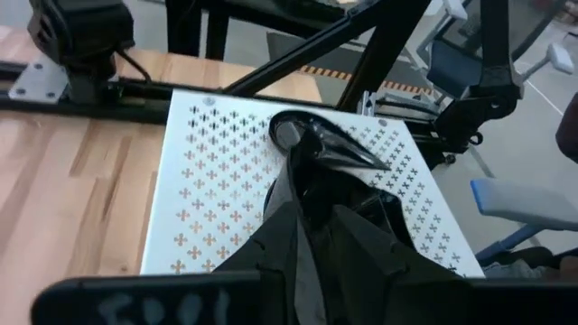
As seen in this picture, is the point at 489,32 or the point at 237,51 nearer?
the point at 489,32

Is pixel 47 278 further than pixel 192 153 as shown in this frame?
Yes

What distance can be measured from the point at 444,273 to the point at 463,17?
161.0cm

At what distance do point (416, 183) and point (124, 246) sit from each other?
295mm

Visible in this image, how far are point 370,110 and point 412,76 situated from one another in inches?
85.02

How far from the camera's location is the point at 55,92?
0.368 m

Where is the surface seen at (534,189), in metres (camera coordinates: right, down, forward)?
(0.591, 0.059, 0.703)

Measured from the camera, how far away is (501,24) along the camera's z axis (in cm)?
47.1

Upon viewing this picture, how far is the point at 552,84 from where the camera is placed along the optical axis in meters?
2.908

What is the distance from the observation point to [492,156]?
200.4cm

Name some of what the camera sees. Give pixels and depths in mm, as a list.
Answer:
- glossy dark teardrop plate (311, 140): 222 mm

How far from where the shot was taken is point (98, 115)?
1.263ft

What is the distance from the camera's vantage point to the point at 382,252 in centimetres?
6.9

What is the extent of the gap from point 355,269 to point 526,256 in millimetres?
951

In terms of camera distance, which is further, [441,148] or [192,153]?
[441,148]

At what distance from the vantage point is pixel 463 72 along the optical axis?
5.145 feet

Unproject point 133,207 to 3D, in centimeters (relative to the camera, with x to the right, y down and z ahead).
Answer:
(-17.9, 4.8, 33.0)

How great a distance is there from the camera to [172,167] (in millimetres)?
196
